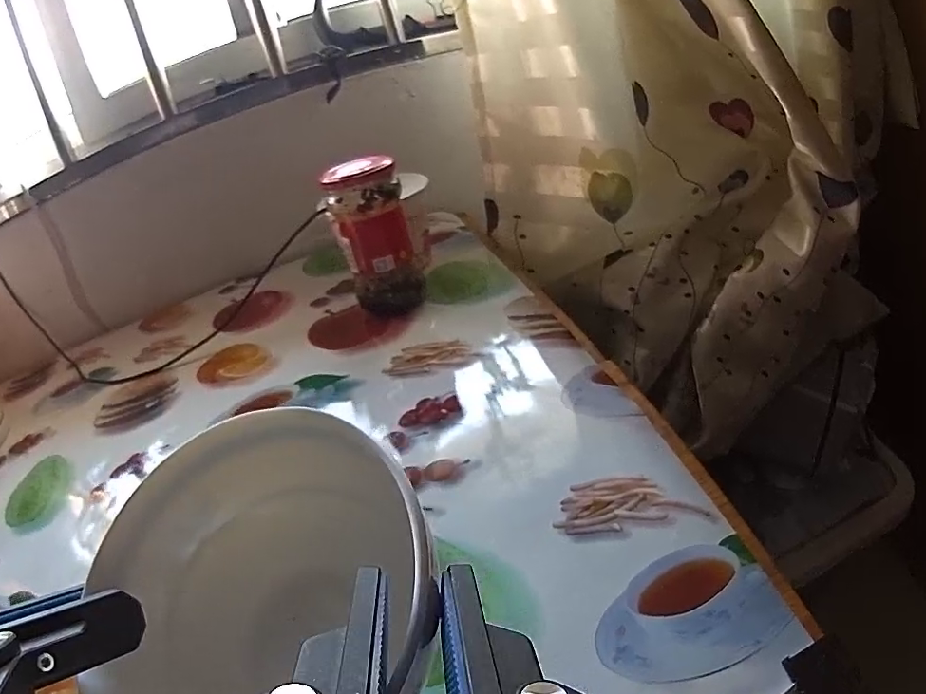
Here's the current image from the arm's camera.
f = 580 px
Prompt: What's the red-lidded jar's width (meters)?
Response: Close to 0.063 meters.

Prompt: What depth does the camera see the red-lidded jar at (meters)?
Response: Depth: 0.456 meters.

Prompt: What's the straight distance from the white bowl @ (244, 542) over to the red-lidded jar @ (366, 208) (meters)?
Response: Roughly 0.364 meters in a straight line.

